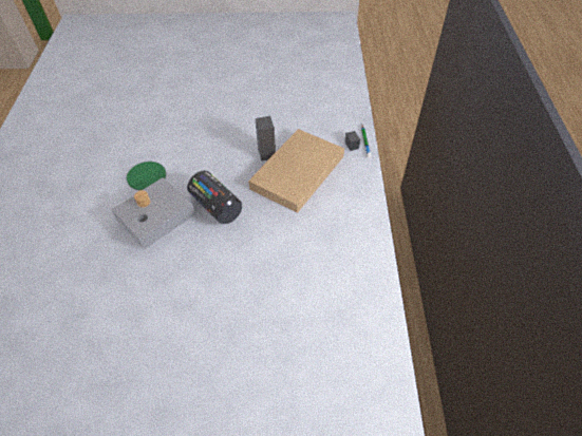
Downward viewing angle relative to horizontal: 52°
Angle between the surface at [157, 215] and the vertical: 90°
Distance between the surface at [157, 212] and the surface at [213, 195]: 13 centimetres
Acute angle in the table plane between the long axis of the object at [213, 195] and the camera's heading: 40°
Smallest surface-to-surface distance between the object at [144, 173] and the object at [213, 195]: 9 centimetres
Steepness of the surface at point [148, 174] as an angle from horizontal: 0°
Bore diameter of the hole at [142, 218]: 2 centimetres
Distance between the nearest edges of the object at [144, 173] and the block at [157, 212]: 2 centimetres
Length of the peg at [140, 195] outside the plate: 2 centimetres
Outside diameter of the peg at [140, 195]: 3 centimetres
